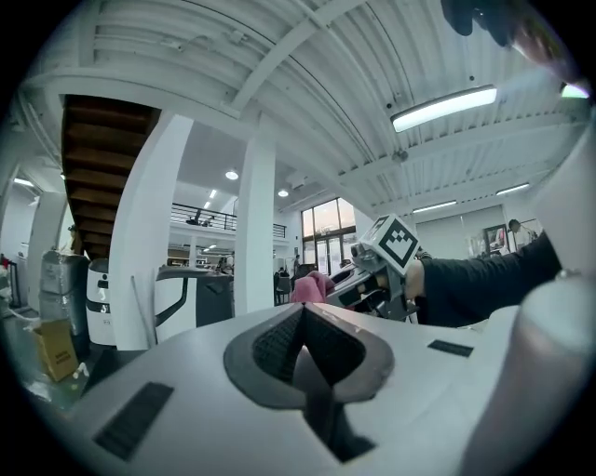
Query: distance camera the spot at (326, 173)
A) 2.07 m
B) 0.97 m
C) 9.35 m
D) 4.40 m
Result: A) 2.07 m
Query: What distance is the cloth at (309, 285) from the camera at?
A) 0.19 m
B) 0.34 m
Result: A) 0.19 m
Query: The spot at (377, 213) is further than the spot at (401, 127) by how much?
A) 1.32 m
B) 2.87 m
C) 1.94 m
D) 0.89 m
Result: B) 2.87 m
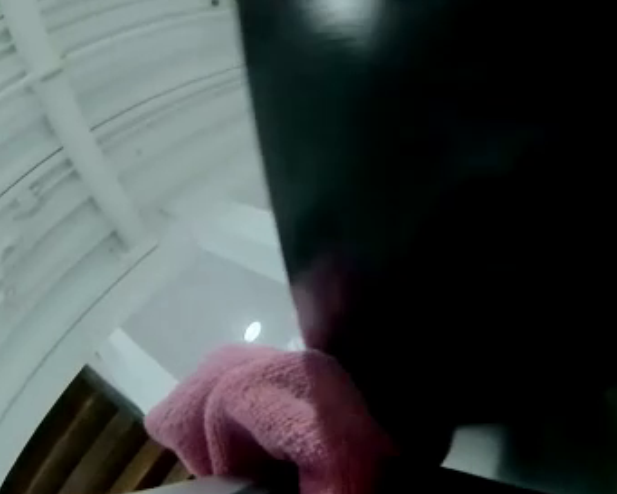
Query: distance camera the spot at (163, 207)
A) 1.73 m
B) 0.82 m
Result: A) 1.73 m
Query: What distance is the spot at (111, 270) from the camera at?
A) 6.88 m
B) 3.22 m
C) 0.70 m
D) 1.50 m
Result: D) 1.50 m
